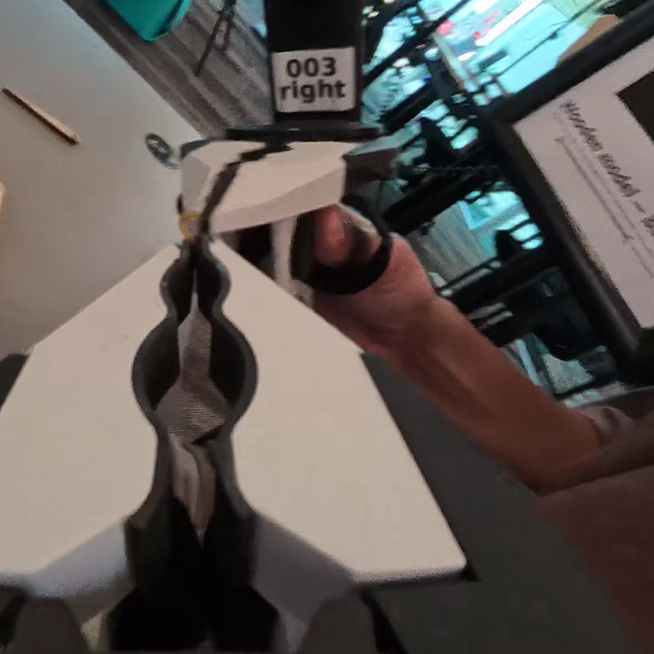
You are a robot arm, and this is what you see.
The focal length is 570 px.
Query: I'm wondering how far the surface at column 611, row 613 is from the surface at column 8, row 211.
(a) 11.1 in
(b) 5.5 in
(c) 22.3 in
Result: (a) 11.1 in
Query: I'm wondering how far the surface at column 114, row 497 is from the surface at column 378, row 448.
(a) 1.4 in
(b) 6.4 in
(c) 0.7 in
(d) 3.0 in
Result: (a) 1.4 in
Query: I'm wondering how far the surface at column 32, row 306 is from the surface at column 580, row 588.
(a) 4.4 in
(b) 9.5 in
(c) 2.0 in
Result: (b) 9.5 in
